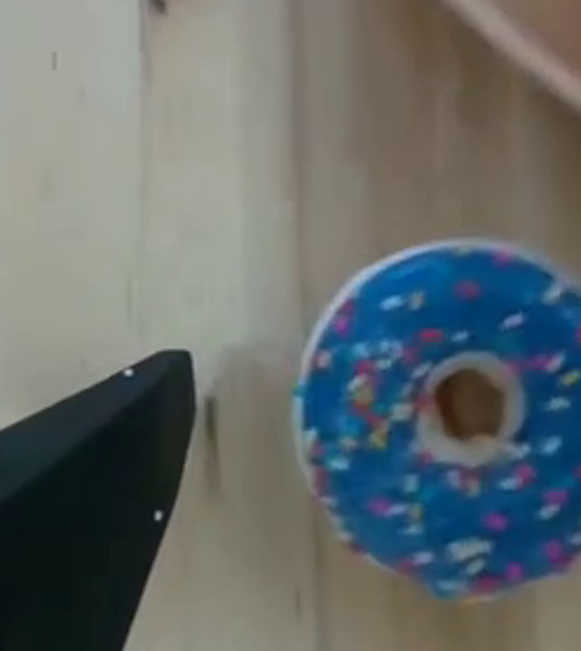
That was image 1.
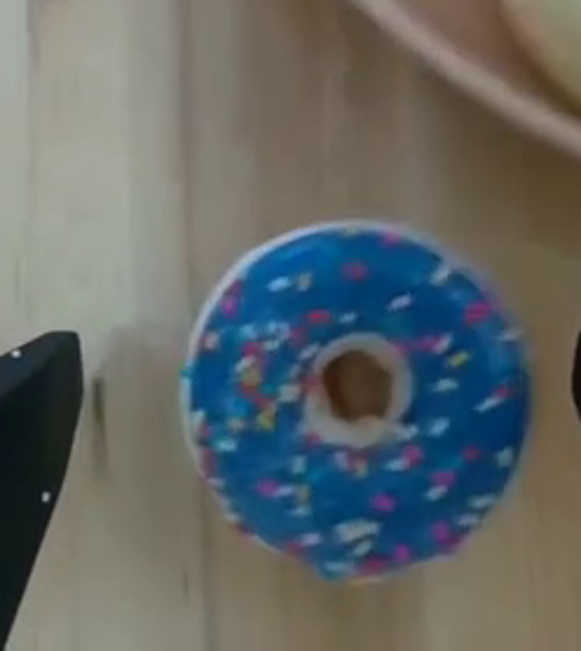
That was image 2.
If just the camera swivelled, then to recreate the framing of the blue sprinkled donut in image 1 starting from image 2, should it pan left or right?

left

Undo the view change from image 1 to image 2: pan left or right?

left

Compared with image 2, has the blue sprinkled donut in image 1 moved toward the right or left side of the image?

right

